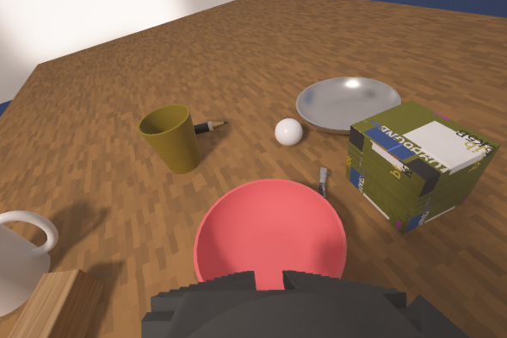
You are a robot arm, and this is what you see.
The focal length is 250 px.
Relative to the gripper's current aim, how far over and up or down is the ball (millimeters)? 46 millimetres to the right, 96 millimetres up
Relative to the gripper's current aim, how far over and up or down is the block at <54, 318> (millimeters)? 172 millimetres to the left, 72 millimetres down
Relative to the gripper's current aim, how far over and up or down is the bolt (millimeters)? 80 millimetres to the right, 34 millimetres up
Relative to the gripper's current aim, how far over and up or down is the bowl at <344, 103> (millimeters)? 152 millimetres to the right, 153 millimetres up
